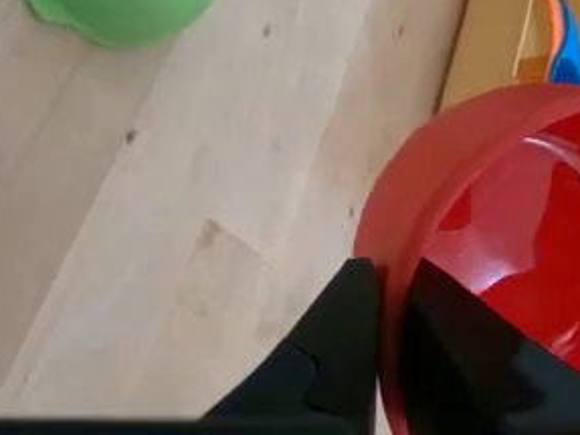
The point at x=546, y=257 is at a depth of 13cm.
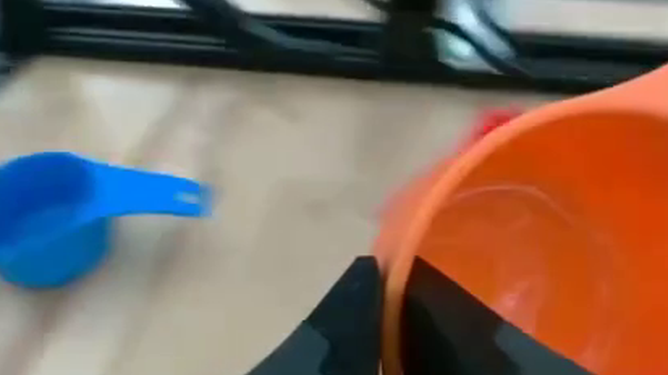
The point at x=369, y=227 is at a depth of 34cm.
